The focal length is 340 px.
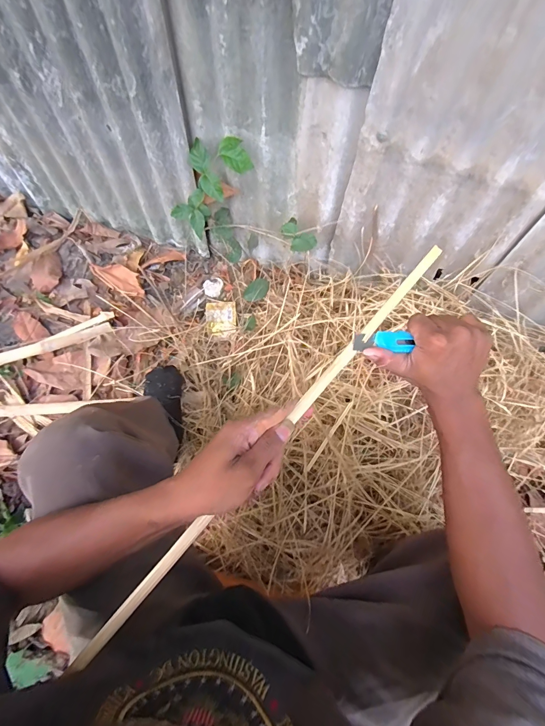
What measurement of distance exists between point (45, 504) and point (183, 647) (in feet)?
0.773

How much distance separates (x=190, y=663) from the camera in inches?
15.51

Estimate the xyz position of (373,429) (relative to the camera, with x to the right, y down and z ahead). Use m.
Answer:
(0.205, 0.136, 0.688)

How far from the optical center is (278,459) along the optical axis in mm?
310

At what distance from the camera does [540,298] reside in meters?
0.731

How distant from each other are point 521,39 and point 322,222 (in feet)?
1.419

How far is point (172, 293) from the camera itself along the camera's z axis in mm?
961

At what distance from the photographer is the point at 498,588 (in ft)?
0.967

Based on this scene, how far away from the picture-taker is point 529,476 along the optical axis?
777 mm

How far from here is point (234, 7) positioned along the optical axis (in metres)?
0.544

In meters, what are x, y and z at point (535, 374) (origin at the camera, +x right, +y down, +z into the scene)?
(0.586, 0.026, 0.754)

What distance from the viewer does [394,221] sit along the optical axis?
0.733 meters

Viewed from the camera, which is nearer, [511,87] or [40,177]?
[511,87]

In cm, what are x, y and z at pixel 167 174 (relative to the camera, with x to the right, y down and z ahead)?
(-25.1, -45.2, 81.1)

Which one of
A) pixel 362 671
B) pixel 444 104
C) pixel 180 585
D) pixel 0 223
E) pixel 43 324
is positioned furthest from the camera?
pixel 0 223

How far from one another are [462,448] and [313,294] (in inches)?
23.69

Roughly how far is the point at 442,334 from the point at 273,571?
50.1 cm

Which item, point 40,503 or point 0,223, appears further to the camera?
point 0,223

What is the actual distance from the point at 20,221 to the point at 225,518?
112.5 cm

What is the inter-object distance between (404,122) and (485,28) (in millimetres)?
149

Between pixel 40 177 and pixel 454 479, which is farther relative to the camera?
pixel 40 177

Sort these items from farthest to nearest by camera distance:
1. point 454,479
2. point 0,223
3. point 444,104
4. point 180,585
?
point 0,223
point 444,104
point 180,585
point 454,479

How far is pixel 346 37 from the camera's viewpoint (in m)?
0.516
